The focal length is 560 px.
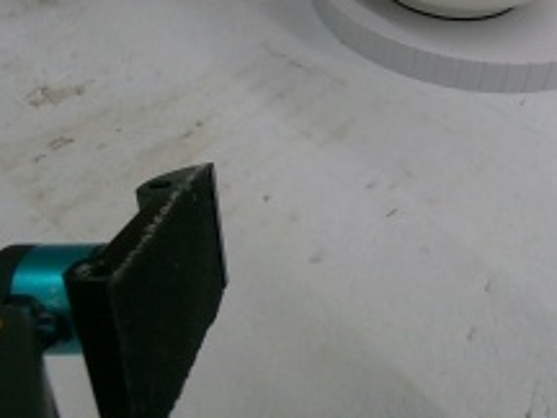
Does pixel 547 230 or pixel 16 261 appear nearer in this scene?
pixel 16 261

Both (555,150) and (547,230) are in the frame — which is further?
(555,150)

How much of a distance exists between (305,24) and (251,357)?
0.569ft

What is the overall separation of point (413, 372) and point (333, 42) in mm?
165

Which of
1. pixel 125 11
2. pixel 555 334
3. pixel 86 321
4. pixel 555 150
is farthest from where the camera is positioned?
pixel 125 11

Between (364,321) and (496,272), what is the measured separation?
47 millimetres

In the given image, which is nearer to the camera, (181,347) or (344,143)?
(181,347)

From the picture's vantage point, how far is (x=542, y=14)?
250 millimetres

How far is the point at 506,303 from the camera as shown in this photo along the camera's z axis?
16.6 centimetres

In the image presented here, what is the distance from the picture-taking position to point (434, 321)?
16.4cm

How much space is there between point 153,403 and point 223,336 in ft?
0.273

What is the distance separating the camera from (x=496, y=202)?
0.193 m

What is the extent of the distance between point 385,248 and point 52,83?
0.157m

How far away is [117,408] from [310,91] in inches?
7.11

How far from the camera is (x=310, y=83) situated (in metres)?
0.242

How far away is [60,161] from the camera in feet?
0.717

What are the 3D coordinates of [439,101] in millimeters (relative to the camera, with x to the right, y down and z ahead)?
(68, -45, 231)

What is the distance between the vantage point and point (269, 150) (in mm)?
216

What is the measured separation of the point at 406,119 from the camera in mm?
224

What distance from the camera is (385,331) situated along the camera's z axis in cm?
16.2

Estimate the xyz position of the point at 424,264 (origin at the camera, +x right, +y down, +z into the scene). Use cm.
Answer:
(4.7, 1.8, 17.7)

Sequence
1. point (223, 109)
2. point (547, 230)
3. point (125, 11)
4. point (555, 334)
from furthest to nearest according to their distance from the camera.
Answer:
point (125, 11) > point (223, 109) > point (547, 230) > point (555, 334)

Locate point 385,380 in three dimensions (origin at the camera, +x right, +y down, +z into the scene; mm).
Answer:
(30, 48, 152)
